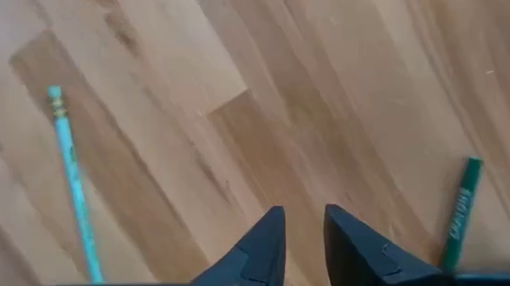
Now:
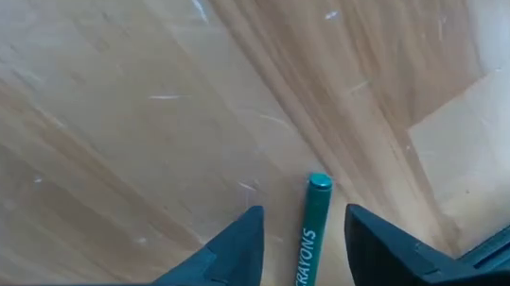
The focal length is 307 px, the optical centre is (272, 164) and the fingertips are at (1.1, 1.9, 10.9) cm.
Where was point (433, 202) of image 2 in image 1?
out of view
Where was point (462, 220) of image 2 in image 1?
out of view
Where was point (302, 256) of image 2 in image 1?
[457, 209]
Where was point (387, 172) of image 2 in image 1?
out of view
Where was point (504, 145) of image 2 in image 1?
out of view
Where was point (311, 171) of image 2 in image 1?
[469, 155]
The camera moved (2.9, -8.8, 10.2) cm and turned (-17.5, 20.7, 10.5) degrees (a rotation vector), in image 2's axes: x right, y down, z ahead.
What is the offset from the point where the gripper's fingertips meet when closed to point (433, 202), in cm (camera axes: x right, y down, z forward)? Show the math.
Same point in image 1: out of view, so can't triangulate
Estimated depth ≈ 13.7 cm
Right of the camera = (x − centre x) × depth / focal length = (433 − 272) × 13.7 / 307 = 7.2 cm
Down from the camera = (y − centre y) × depth / focal length = (202 − 164) × 13.7 / 307 = 1.7 cm
From the fingertips = (right, down, depth) − fingertips = (7.2, 1.7, 13.7) − (1.1, 1.9, 10.9) = (6.1, -0.2, 2.8) cm
Would the fingertips close on that exact spot? no
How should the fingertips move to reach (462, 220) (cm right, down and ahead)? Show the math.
Same point in image 1: out of view, so can't triangulate
Estimated depth ≈ 15.0 cm
Right of the camera = (x − centre x) × depth / focal length = (462 − 272) × 15.0 / 307 = 9.3 cm
Down from the camera = (y − centre y) × depth / focal length = (220 − 164) × 15.0 / 307 = 2.7 cm
From the fingertips = (right, down, depth) − fingertips = (9.3, 2.7, 15.0) − (1.1, 1.9, 10.9) = (8.2, 0.8, 4.1) cm
Would the fingertips close on that exact spot? no
